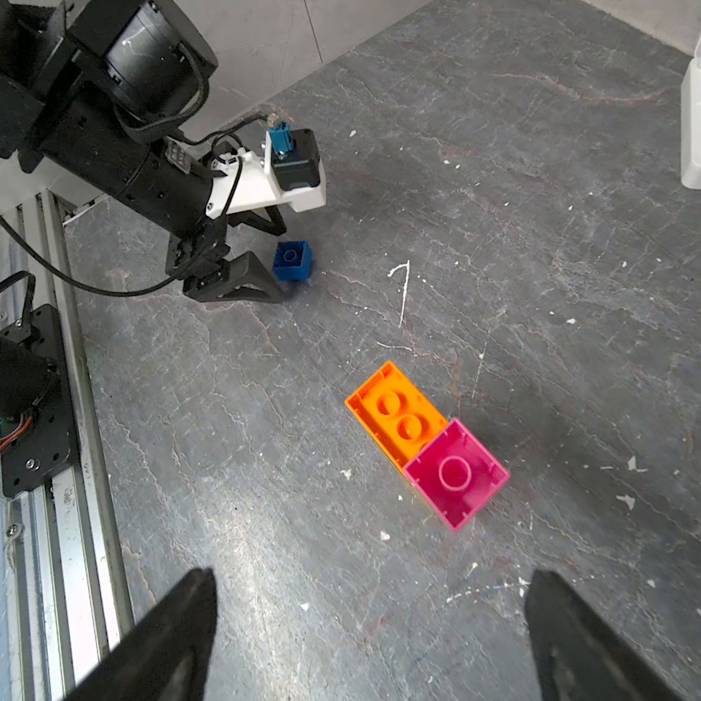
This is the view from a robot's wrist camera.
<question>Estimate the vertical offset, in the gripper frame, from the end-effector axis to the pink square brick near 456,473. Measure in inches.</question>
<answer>1.4 inches down</answer>
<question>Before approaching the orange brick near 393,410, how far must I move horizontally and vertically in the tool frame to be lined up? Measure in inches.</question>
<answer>0.2 inches right / 1.4 inches down</answer>
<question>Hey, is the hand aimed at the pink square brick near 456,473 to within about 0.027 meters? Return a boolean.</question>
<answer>False</answer>
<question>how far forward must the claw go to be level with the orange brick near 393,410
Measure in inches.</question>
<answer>4.6 inches</answer>
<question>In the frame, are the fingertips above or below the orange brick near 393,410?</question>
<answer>Below</answer>
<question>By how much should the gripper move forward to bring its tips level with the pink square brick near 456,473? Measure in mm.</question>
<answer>75 millimeters</answer>
